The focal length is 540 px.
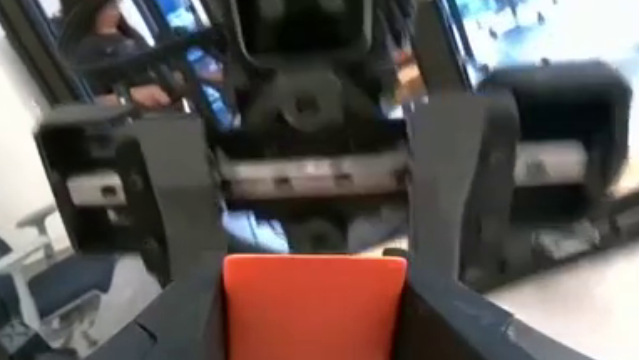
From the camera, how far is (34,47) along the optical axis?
20.61 inches

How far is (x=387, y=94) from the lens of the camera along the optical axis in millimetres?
182

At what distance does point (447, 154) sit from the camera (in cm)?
15.3

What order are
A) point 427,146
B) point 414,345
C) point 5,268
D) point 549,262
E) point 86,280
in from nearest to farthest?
point 414,345, point 427,146, point 549,262, point 5,268, point 86,280

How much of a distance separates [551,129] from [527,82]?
17mm

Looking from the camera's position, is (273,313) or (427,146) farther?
(427,146)

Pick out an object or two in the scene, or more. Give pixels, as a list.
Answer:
- person [94,15]

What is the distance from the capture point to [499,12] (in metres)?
4.02

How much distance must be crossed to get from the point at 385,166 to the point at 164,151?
7.0cm

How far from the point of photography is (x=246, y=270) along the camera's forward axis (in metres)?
0.09

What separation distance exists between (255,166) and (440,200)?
0.201 feet

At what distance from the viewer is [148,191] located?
164 millimetres

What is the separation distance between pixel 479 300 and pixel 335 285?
0.02m

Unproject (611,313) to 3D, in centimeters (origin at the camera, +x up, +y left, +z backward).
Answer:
(-12.8, -27.6, -54.5)

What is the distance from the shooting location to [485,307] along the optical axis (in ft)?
0.27

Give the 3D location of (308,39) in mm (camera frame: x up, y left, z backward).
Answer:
(42, 4, -166)

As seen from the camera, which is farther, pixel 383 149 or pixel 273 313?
pixel 383 149

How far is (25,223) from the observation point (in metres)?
2.55
